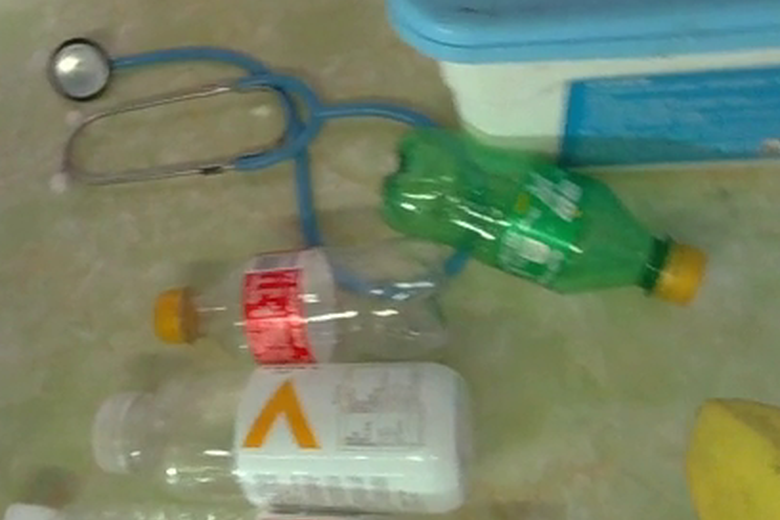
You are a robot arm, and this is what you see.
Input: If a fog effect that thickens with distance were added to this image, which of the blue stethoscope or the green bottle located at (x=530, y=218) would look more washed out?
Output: the blue stethoscope
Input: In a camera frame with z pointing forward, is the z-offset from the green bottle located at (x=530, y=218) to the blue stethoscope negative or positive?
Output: positive
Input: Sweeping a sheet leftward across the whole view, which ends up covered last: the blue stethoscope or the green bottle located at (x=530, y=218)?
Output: the blue stethoscope
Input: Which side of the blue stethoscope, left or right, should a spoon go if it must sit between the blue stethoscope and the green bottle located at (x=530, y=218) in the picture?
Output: right
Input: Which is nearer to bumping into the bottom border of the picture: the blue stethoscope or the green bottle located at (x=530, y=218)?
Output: the green bottle
